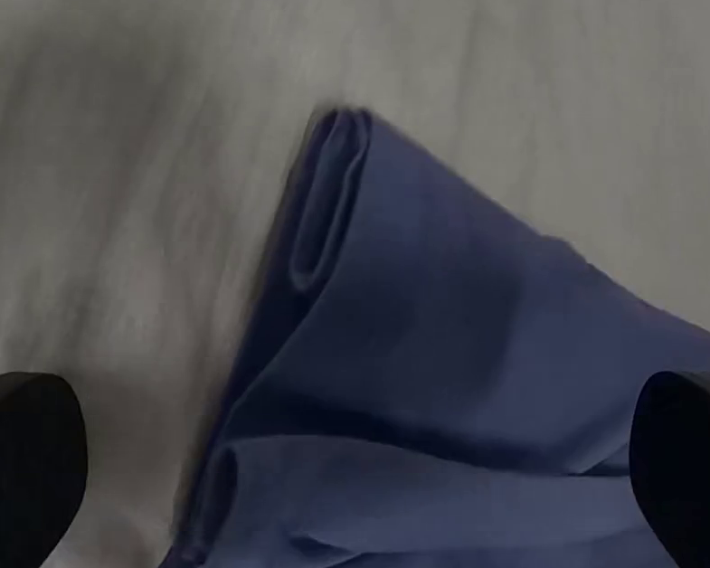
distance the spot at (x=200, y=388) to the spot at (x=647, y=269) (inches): 9
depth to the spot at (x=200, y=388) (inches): 4
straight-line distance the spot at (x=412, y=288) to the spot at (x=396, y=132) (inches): 2
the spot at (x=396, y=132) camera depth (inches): 6
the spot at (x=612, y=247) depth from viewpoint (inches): 9
